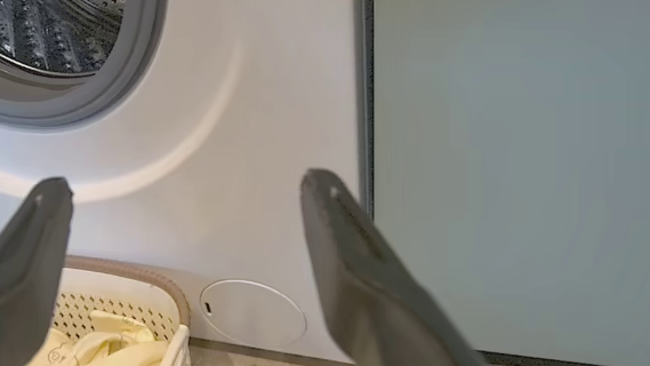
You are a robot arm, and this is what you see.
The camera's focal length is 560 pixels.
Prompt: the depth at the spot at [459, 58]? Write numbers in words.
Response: thirty-seven centimetres

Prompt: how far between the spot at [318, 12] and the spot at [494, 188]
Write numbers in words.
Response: eighteen centimetres

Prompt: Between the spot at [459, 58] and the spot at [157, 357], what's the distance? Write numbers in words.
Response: thirty-seven centimetres

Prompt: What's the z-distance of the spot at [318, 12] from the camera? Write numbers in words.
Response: thirty-six centimetres

